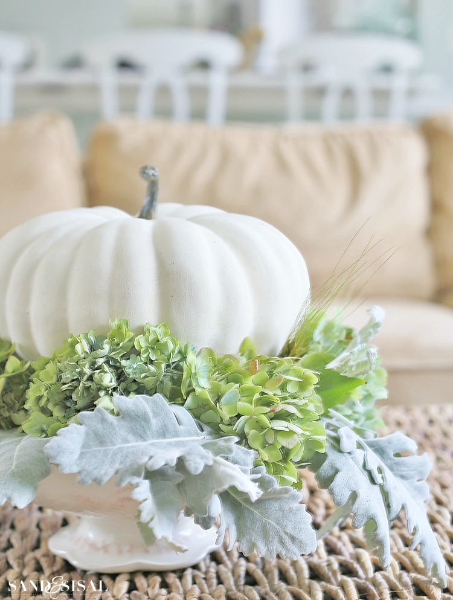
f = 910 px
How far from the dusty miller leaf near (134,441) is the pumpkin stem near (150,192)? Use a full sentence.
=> The real-world distance between the pumpkin stem near (150,192) and the dusty miller leaf near (134,441) is approximately 0.257 meters.
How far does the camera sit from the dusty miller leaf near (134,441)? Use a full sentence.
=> From the viewpoint of this photo, the dusty miller leaf near (134,441) is 0.642 meters away.
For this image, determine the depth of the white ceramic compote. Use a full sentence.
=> The scene depth at the white ceramic compote is 0.773 meters.
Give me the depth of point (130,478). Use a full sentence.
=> The estimated depth of point (130,478) from the camera is 0.617 meters.
